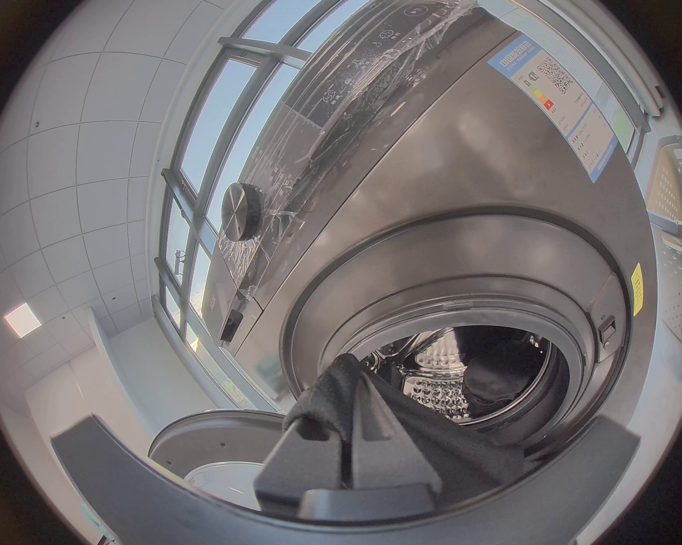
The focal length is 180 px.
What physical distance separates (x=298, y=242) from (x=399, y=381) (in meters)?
0.510

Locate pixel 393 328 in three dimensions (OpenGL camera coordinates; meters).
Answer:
(0.045, -0.049, -0.152)

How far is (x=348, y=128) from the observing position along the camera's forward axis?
0.355 feet

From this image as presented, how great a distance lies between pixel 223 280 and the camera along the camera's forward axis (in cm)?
22.6

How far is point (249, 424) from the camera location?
0.212m

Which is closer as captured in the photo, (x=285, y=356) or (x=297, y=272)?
(x=297, y=272)

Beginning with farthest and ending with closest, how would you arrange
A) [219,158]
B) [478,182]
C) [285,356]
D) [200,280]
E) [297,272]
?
[200,280]
[219,158]
[285,356]
[297,272]
[478,182]

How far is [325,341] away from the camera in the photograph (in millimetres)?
202

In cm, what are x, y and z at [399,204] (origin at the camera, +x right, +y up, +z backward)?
(4.0, 4.5, -11.8)

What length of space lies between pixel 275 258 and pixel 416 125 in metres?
0.159

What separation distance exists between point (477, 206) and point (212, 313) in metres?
0.377

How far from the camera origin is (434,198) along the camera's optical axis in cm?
10.8

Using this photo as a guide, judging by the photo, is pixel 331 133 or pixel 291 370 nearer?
pixel 331 133

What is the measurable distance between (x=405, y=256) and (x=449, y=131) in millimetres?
92

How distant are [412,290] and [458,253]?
0.046m

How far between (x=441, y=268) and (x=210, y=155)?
190.3 centimetres

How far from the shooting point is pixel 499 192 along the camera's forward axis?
89mm

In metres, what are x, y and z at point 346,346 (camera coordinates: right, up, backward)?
(0.005, -0.078, -0.182)

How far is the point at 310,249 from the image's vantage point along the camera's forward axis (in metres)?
0.157

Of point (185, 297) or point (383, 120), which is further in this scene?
point (185, 297)

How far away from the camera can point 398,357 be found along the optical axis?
20.45 inches

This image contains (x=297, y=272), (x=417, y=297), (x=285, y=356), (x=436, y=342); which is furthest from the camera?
(x=436, y=342)

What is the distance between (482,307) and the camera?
0.118m
